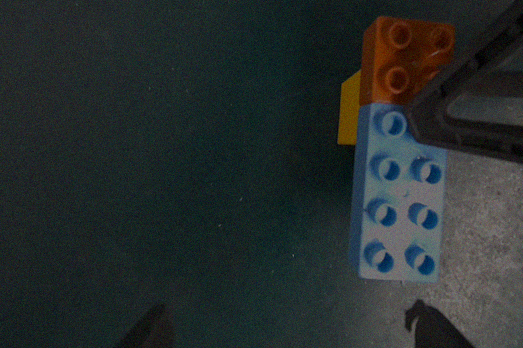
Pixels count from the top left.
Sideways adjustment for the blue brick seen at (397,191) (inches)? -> right 1.6
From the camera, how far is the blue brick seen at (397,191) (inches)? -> 5.0
